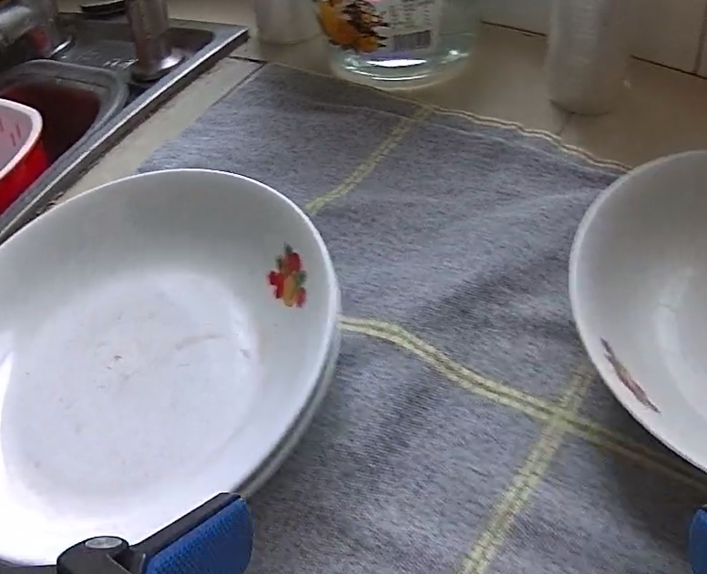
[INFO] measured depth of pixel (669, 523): 198 mm
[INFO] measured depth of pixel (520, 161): 322 mm
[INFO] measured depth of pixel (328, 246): 309 mm
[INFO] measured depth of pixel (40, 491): 230 mm
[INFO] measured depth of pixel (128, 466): 240 mm
